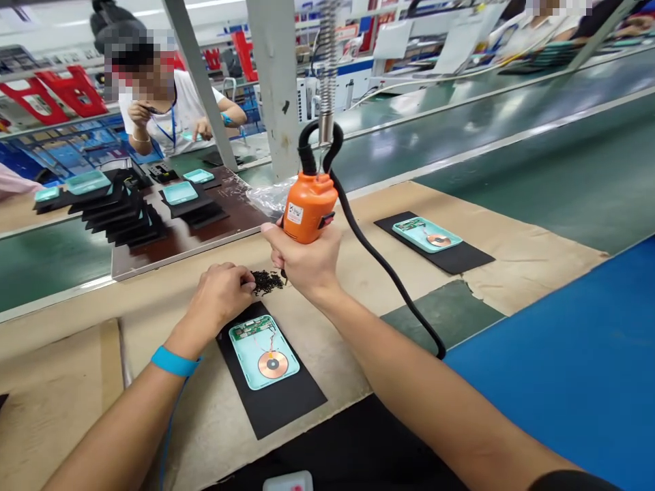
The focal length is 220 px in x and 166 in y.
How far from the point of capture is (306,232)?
212 mm

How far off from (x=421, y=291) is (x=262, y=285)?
0.881ft

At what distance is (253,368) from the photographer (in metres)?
0.270

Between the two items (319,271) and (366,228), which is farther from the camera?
(366,228)

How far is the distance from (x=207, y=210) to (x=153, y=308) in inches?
11.85

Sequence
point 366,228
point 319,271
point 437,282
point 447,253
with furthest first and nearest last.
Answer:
point 366,228, point 447,253, point 437,282, point 319,271

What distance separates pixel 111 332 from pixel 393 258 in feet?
1.739

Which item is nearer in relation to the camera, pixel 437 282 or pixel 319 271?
pixel 319 271

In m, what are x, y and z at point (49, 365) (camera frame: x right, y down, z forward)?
(-0.434, 0.256, 0.236)

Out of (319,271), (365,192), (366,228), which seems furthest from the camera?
(365,192)

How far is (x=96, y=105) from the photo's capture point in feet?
6.699

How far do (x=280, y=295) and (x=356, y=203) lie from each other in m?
0.371

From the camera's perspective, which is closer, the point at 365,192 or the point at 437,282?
the point at 437,282

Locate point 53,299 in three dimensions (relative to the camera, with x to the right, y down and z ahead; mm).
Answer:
(-570, 153, 320)

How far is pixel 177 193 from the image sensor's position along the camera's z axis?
462 millimetres

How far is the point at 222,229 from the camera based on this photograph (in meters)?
0.486

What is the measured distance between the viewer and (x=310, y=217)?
0.193 meters

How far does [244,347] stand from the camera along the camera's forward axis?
0.948 feet

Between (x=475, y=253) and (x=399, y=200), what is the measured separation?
0.225 m

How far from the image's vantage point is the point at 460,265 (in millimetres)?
450

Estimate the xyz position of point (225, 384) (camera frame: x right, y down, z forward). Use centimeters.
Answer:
(-13.3, 24.6, 25.6)

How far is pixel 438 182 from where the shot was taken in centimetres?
67.5

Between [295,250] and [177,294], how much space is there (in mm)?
311
